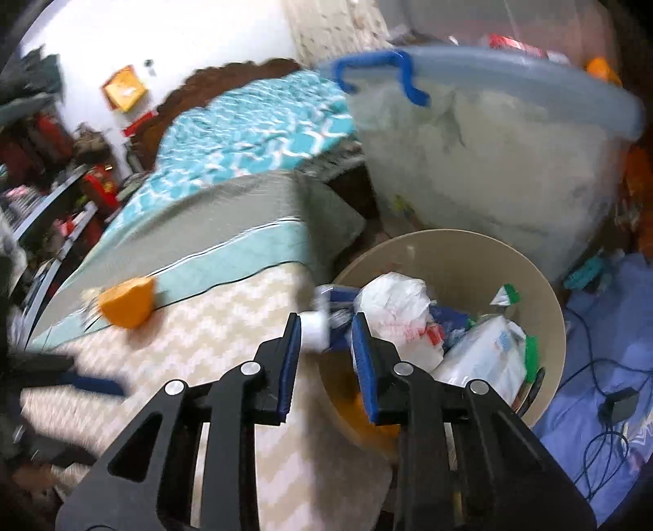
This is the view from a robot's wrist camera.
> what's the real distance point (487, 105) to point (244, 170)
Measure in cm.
48.4cm
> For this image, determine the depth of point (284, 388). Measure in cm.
7.1cm
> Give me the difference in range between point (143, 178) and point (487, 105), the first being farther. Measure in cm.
151.0cm
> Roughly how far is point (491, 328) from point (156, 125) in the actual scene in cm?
250.8cm
